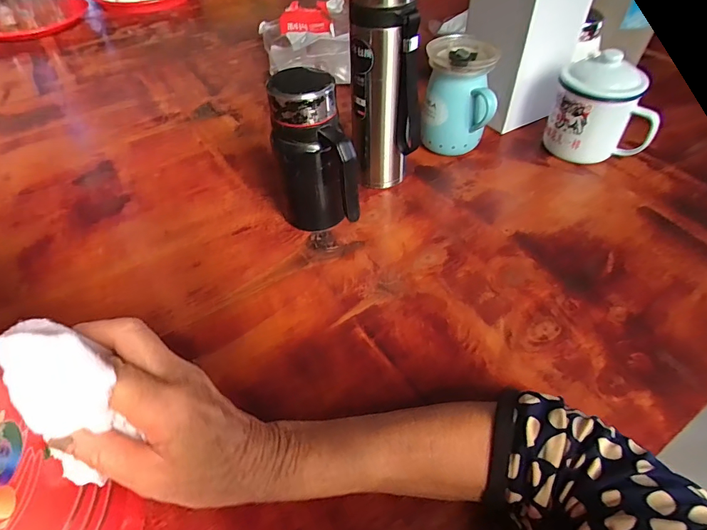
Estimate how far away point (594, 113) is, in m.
0.492
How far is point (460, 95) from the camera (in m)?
0.508
